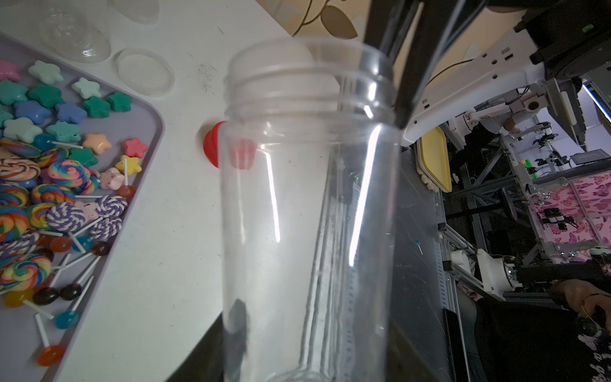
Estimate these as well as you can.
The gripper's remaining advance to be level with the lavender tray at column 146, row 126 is 22 cm.
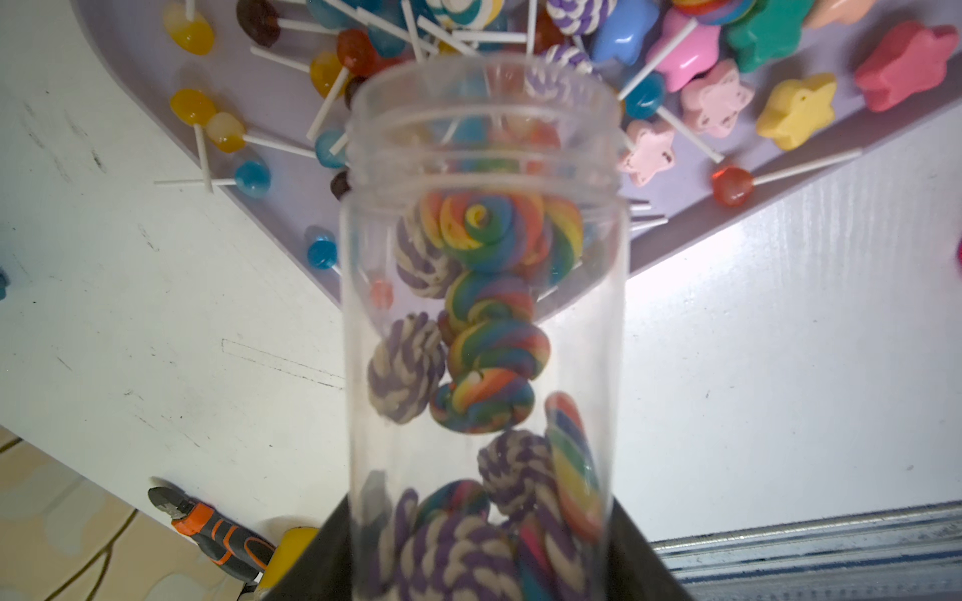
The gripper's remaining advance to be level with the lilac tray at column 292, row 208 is 11 cm.
